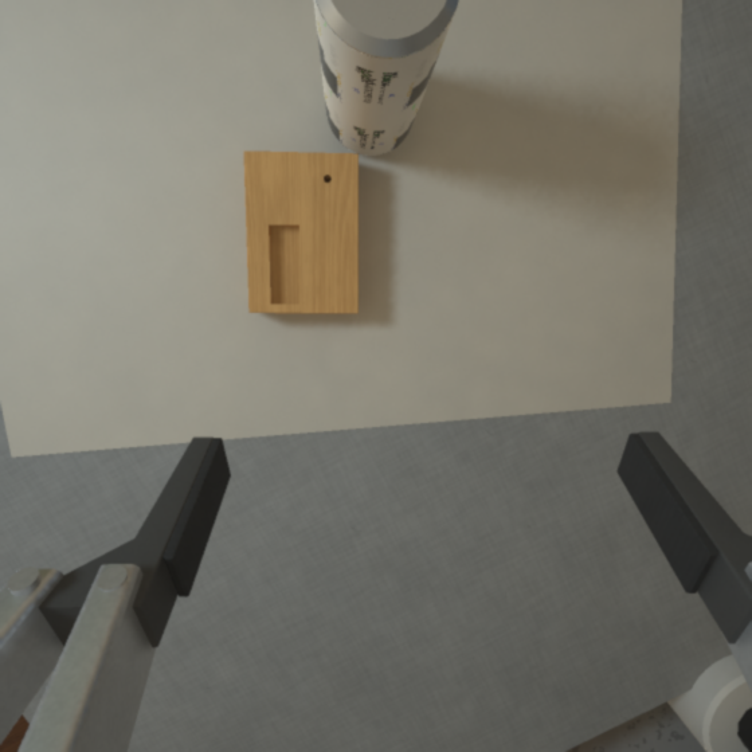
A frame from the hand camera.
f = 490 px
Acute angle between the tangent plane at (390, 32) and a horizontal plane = 2 degrees
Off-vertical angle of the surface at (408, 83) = 0 degrees
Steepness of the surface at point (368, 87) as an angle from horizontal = 90 degrees
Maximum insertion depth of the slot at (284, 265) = 0.7 cm
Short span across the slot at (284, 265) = 1.8 cm
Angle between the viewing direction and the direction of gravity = 10 degrees
